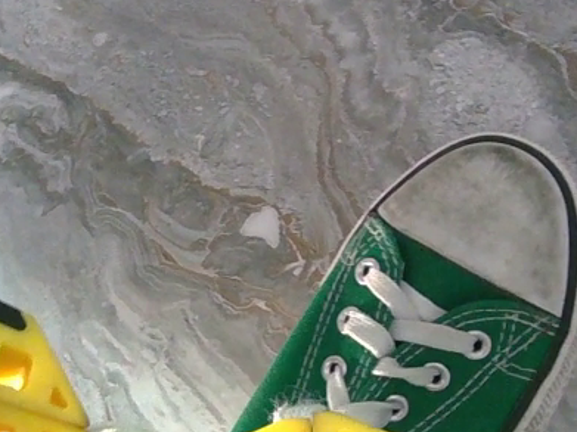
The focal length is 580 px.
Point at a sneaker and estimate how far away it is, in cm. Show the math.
Position in the image: (439, 331)
Opposite edges: (333, 263), (559, 397)
Apparent size = sqrt((559 - 333)^2 + (397 - 263)^2) = 263 px
Real size ≈ 8.8 cm
Distance from the camera = focal length * real size / apparent size = 580 * 8.8 / 263 = 19.4 cm
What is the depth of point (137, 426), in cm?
25.4
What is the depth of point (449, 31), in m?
0.272
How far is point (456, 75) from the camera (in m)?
0.263
